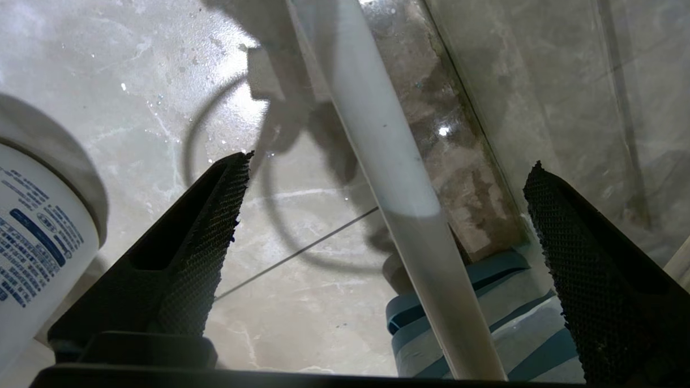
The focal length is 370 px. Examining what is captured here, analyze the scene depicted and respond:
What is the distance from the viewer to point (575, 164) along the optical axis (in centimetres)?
25.2

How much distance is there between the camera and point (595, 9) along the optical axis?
0.195 meters

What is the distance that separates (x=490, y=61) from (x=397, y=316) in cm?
16.0

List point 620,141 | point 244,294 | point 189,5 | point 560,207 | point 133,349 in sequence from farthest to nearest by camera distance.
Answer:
point 244,294
point 620,141
point 189,5
point 560,207
point 133,349

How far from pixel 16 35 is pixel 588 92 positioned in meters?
0.323

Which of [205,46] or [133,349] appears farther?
[205,46]

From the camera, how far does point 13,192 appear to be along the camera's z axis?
19.2cm

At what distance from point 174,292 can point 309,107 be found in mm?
161

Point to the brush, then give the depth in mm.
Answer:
(386,156), 93 mm

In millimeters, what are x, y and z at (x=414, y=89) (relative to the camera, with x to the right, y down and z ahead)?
(35, -53, 185)

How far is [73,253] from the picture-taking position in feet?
0.703

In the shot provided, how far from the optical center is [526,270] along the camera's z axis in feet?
0.687

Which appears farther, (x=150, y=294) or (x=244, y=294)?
(x=244, y=294)

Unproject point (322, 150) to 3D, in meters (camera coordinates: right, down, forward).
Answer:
(-0.015, -0.028, 0.234)

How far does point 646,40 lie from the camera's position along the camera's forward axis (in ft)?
0.668

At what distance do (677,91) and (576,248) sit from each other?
0.206m

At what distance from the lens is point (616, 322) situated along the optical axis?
77mm

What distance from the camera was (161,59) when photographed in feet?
0.663
